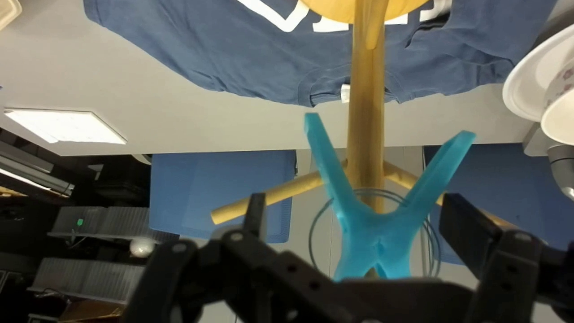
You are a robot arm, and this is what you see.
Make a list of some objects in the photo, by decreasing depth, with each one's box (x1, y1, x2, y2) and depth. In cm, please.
- blue chair: [149, 150, 296, 243]; 101.1 cm
- blue t-shirt: [84, 0, 557, 106]; 43.8 cm
- white plate: [503, 25, 574, 122]; 42.5 cm
- wooden stand: [211, 0, 418, 224]; 19.9 cm

